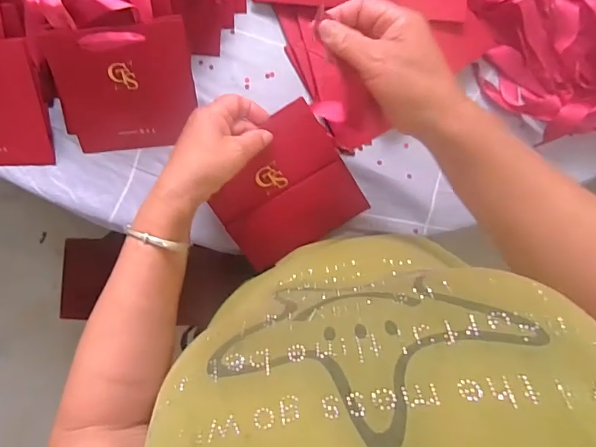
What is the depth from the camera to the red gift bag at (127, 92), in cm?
46.3
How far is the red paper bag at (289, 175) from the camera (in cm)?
43.8
